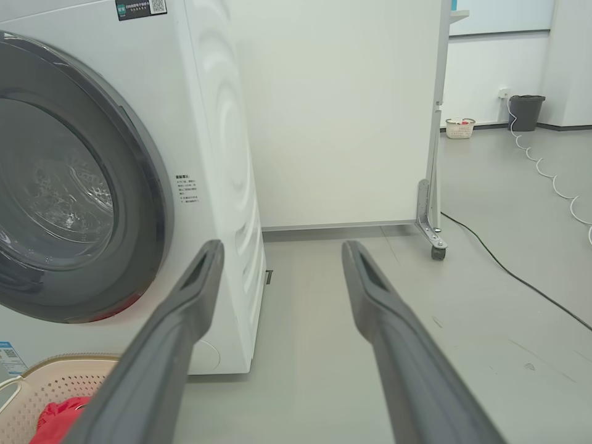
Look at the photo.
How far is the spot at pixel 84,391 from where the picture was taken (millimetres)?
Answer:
542 mm
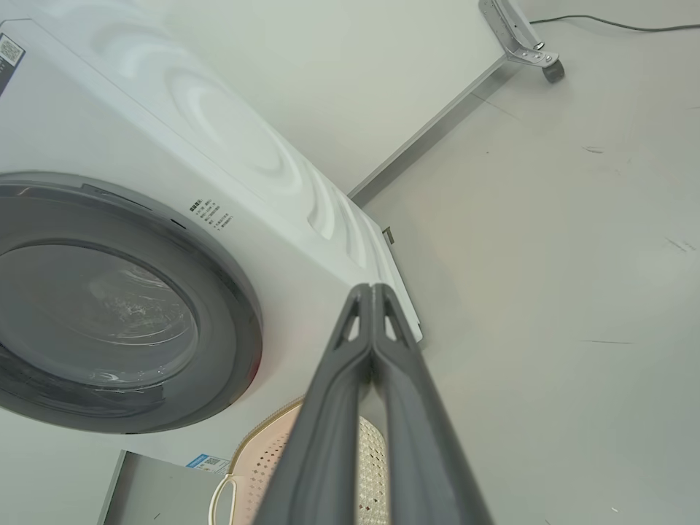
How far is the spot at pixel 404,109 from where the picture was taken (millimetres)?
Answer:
1022 mm
